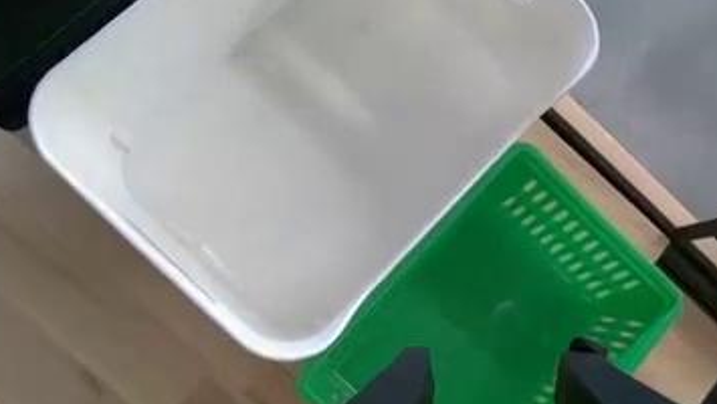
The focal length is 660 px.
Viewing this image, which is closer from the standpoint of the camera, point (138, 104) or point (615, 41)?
point (138, 104)

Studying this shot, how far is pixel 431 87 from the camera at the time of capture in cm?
34.6

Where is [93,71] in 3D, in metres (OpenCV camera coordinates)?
(-0.098, -0.048, 0.266)

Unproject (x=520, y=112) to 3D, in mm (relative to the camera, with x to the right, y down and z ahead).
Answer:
(78, -43, 312)

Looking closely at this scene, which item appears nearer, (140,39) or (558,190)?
(140,39)

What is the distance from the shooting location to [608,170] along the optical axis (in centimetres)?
39.9

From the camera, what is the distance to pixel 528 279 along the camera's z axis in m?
0.347

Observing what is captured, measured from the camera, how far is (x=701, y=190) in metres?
1.338

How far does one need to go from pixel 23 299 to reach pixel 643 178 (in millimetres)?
373

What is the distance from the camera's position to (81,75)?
0.852ft

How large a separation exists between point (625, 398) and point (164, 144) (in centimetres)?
28.9

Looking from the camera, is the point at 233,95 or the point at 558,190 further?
the point at 233,95

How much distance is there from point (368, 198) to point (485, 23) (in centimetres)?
10.3

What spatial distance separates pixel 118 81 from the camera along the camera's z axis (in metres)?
0.285

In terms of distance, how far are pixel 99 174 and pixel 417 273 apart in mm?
156

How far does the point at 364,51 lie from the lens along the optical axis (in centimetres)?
35.0

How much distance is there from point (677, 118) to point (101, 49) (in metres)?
1.365

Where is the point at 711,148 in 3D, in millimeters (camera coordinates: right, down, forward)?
(772, -119, 1362)

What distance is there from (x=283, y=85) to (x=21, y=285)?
0.184 meters

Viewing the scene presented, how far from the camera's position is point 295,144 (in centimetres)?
34.1

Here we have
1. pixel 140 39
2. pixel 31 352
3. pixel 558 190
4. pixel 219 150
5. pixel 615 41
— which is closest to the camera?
pixel 140 39

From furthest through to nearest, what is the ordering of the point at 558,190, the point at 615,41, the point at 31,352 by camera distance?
the point at 615,41 > the point at 31,352 > the point at 558,190

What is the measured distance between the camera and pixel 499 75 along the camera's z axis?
0.333 meters
